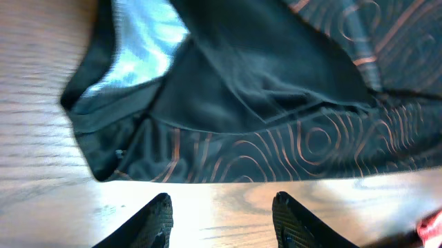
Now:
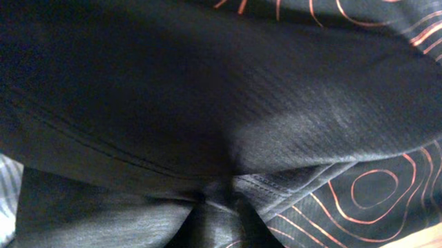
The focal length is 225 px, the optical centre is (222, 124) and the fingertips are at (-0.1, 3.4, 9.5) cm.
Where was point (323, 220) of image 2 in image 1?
[289, 151]
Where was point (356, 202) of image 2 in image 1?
[308, 146]
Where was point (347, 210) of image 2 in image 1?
[302, 150]
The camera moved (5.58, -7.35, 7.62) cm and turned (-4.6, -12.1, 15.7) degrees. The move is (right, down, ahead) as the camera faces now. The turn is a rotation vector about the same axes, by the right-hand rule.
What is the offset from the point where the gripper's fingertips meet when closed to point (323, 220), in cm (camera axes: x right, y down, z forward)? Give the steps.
Same point in image 1: (289, 151)
Lens distortion: small
Corrected for the turn = (289, 151) rotated by (4.6, 12.1, -15.7) degrees = (347, 107)
Parallax in y = 107 - 220 = -113 px
Pixels from centre = 107 - 124 = -17 px
Depth = (focal length * move down - pixels from centre * move ahead) / parallax = (225 * (-7.35) - (-17) * 7.62) / (-113) = (-1653.75 - (-129.54)) / (-113) = -1524.21 / (-113) = 13.5 cm
Right of the camera = (x - centre x) * depth / focal length = (323 - 222) * 13.5 / 225 = 6.1 cm
Down from the camera = (y - centre y) * depth / focal length = (220 - 124) * 13.5 / 225 = 5.8 cm
From the fingertips = (right, down, depth) - fingertips = (6.1, 5.8, 13.5) - (-0.1, 3.4, 9.5) = (6.2, 2.4, 4.0) cm
Between the fingers? no
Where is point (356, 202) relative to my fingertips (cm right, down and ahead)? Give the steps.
Same point in image 1: (308, 146)
Lens distortion: small
Corrected for the turn = (308, 146) rotated by (4.6, 12.1, -15.7) degrees = (368, 96)
Parallax in y = 96 - 202 = -106 px
Pixels from centre = 96 - 124 = -28 px
Depth = (focal length * move down - pixels from centre * move ahead) / parallax = (225 * (-7.35) - (-28) * 7.62) / (-106) = (-1653.75 - (-213.36)) / (-106) = -1440.39 / (-106) = 13.6 cm
Right of the camera = (x - centre x) * depth / focal length = (356 - 222) * 13.6 / 225 = 8.1 cm
Down from the camera = (y - centre y) * depth / focal length = (202 - 124) * 13.6 / 225 = 4.7 cm
From the fingertips = (right, down, depth) - fingertips = (8.1, 4.7, 13.6) - (-0.1, 3.4, 9.5) = (8.2, 1.3, 4.1) cm
Between the fingers? no
